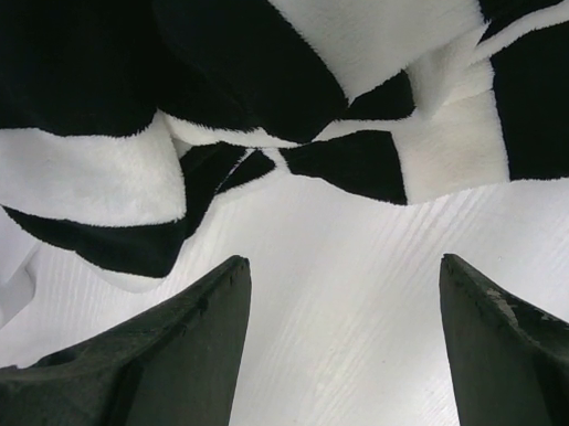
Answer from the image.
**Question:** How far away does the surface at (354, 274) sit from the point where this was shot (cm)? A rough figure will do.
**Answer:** 28 centimeters

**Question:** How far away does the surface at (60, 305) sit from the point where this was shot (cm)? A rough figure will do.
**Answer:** 35 centimeters

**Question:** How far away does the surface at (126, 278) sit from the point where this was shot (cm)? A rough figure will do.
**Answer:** 27 centimeters

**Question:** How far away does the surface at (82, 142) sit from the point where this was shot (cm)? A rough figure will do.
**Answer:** 18 centimeters

